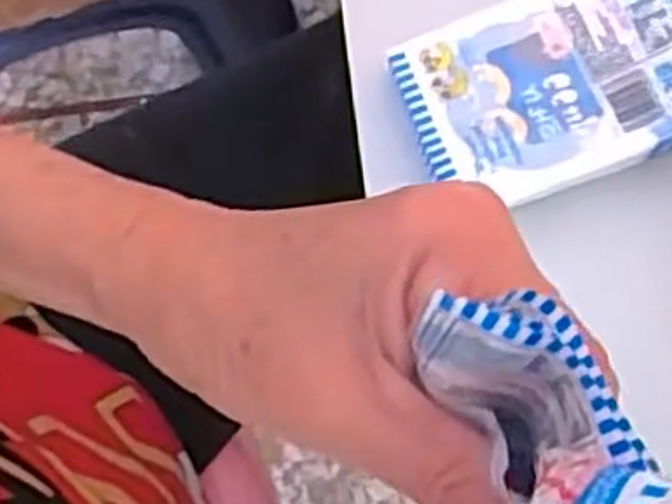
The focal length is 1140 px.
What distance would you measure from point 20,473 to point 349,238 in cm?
18.7

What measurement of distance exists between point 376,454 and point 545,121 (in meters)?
0.175

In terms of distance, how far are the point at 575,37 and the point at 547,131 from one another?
0.038 metres

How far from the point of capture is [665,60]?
0.383m

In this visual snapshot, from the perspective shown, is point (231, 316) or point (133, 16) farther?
point (133, 16)

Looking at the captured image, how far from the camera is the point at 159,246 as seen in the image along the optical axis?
0.272m

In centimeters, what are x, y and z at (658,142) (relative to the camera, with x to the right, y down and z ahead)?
(10.9, -3.7, 37.8)

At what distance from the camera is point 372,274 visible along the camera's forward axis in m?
0.245

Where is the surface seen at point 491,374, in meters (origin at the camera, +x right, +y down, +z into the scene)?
(0.032, 0.025, 0.233)

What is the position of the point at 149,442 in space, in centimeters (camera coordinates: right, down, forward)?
(-7.7, 7.8, 47.8)

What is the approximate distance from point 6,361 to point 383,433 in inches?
9.27

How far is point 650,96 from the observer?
38.1cm

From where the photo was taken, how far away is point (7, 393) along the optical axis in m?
0.429

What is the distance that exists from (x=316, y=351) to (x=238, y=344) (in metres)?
0.019

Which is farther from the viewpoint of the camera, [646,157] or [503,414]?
[646,157]

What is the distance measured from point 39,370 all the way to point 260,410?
0.215 meters

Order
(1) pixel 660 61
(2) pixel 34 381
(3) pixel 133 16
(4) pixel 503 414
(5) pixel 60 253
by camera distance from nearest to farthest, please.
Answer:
(4) pixel 503 414
(5) pixel 60 253
(1) pixel 660 61
(2) pixel 34 381
(3) pixel 133 16

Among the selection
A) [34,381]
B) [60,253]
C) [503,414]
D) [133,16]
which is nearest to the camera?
[503,414]

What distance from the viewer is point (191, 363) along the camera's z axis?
0.268 metres

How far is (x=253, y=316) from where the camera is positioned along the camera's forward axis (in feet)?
0.833

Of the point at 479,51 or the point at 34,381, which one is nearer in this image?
the point at 479,51

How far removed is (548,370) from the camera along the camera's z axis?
219 mm

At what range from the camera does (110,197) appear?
28.7cm
